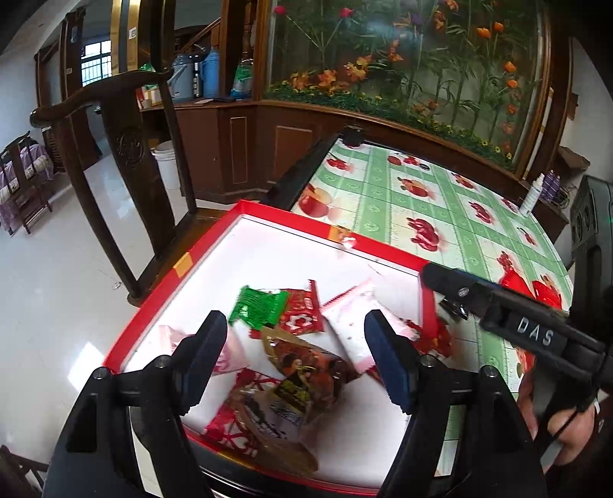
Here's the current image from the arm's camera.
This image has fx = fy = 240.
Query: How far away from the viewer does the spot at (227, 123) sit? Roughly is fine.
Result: 126 centimeters
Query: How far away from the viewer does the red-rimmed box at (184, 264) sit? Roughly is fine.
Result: 23 centimeters
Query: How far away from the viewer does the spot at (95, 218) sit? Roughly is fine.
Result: 34 centimeters
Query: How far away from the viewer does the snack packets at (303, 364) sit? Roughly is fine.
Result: 14 centimeters
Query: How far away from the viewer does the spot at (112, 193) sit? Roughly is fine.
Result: 177 centimeters
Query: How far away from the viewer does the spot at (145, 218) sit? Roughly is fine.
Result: 51 centimeters
